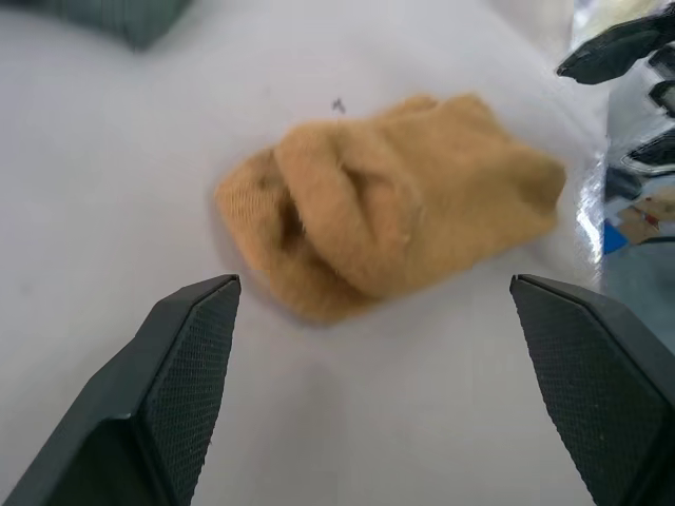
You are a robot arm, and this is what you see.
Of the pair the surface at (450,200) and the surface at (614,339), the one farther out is the surface at (450,200).
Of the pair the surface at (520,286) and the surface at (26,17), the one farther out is the surface at (26,17).
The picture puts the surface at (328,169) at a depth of 13.2cm.
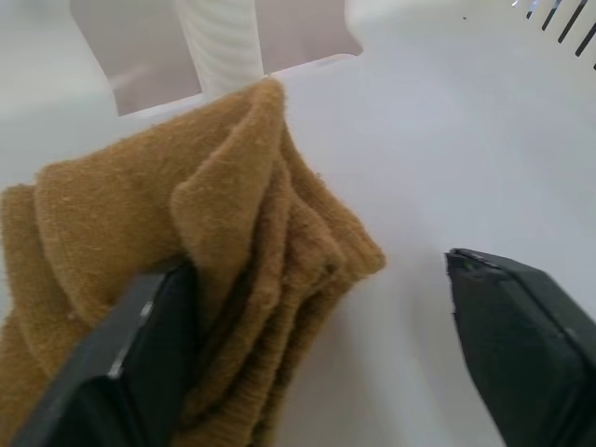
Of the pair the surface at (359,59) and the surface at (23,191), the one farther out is the surface at (359,59).
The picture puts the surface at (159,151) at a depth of 9.1cm.
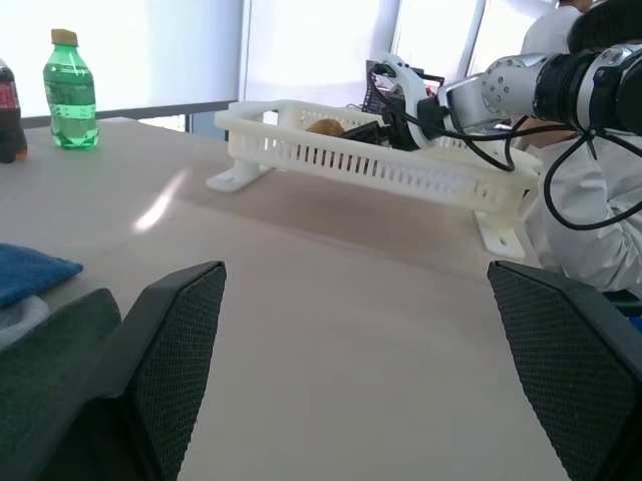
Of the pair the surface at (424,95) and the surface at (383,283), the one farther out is the surface at (424,95).
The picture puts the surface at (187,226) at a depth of 40.9cm.
